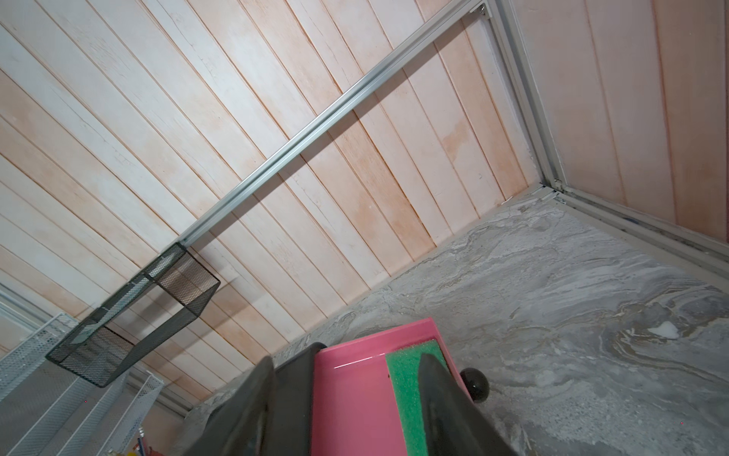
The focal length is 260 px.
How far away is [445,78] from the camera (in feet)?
1.638

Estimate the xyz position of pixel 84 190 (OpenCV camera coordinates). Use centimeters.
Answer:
(-59.3, -7.1, 56.9)

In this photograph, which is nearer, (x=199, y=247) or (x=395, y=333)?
(x=395, y=333)

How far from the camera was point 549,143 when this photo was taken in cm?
51.7

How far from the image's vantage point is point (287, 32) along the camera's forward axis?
18.62 inches

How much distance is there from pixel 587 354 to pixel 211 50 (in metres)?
0.743

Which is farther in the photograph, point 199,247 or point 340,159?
point 199,247

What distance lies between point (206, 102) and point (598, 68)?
0.665 metres

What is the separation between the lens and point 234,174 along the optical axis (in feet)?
1.886

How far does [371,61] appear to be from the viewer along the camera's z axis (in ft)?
1.606

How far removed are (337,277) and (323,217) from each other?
0.165 meters

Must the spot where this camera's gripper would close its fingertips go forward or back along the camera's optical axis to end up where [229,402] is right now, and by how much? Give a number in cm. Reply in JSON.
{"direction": "back", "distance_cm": 2.3}

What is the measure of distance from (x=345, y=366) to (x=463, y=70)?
53.5 cm

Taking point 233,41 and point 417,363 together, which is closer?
point 417,363

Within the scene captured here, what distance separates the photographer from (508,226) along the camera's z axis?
533 mm

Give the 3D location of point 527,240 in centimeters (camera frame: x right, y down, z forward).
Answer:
(33.7, 2.8, 48.1)

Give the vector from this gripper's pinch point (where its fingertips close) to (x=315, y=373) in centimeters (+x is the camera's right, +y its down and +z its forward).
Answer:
(-4.7, 13.3, 24.3)

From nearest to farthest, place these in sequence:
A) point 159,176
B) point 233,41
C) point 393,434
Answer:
1. point 393,434
2. point 233,41
3. point 159,176

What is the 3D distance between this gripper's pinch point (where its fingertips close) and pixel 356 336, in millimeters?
526

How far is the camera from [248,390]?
0.252 ft

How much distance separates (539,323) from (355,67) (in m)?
0.512

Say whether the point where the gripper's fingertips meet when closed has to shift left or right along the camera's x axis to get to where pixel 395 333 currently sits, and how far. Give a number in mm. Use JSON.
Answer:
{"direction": "right", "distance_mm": 62}

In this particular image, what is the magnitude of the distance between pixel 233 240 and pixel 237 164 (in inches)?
7.09

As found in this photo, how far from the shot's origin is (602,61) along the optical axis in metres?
0.349

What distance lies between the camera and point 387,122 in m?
0.535

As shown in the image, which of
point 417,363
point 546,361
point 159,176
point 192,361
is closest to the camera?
point 417,363

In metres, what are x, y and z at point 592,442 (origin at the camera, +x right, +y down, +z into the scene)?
(0.252, 0.209, 0.263)
